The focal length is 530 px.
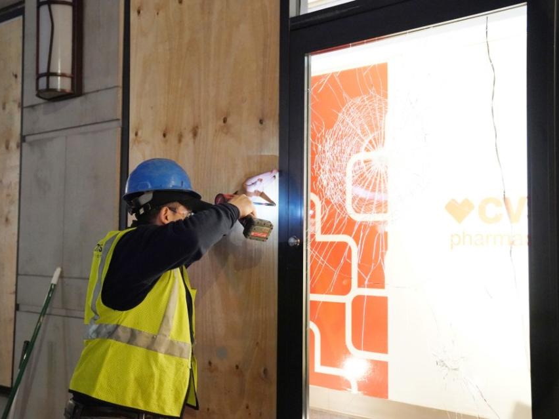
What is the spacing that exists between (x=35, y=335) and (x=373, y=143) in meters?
2.29

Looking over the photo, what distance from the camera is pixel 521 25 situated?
77.4 inches

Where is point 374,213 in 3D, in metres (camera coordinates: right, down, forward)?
(0.40, 0.02, 2.21)

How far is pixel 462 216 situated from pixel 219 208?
939 mm

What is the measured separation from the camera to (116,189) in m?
2.92

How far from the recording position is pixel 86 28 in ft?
10.3

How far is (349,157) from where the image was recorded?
7.47 ft

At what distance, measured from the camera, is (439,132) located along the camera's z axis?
81.9 inches

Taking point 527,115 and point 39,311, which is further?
point 39,311

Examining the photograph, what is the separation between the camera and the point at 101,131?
303 cm

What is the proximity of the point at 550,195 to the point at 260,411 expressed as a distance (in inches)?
59.3

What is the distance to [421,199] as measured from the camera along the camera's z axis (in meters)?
2.12

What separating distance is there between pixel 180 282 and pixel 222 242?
501 millimetres

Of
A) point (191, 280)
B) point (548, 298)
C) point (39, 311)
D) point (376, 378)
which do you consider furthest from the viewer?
point (39, 311)

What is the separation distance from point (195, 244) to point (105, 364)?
574 millimetres

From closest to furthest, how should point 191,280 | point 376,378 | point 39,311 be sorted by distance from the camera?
point 376,378 < point 191,280 < point 39,311

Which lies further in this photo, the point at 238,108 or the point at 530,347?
the point at 238,108

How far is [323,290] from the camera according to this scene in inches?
91.8

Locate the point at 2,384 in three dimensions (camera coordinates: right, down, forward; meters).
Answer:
(-1.83, 1.16, 3.44)

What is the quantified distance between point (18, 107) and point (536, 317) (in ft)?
10.8

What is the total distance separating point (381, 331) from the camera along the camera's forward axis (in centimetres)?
218

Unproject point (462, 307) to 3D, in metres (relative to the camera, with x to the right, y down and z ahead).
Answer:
(0.70, 0.38, 2.02)

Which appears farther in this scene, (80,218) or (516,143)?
(80,218)
